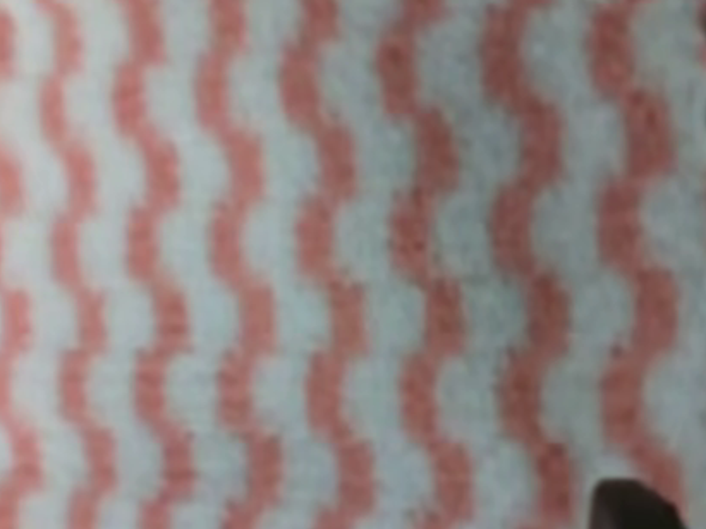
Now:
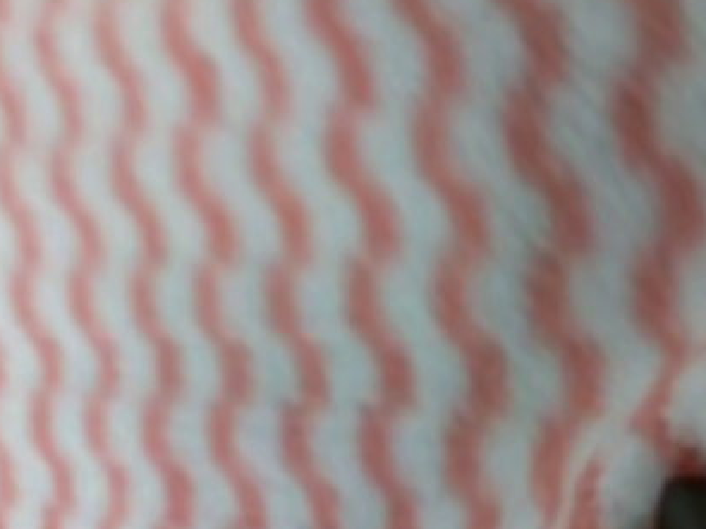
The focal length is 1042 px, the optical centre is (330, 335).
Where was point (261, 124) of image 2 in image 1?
[48, 72]
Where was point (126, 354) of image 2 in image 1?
out of view
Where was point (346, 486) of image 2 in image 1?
[126, 435]
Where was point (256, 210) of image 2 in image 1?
[42, 158]
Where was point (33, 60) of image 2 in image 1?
out of view
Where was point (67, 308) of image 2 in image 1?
out of view
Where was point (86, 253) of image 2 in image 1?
out of view
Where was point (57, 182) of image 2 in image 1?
out of view
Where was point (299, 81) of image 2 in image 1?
[85, 29]
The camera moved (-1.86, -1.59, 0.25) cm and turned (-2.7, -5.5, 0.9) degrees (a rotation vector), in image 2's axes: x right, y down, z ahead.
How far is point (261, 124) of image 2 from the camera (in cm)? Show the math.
Same point in image 1: (48, 72)
Lens distortion: small
With the camera's turn undone = (48, 72) rotated by (2.7, 5.5, -0.9) degrees = (146, 29)
Disparity in x = 146 - 261 = -115 px
Pixels from centre = 146 - 330 = -184 px
Depth = (focal length * move right - pixels from centre * move ahead) / disparity = (1042 * (-1.86) - (-184) * 0.25) / (-115) = (-1938.12 - (-46)) / (-115) = -1892.12 / (-115) = 16.5 cm
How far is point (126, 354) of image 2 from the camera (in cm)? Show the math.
Same point in image 1: out of view, so can't triangulate
Estimated depth: about 18.6 cm
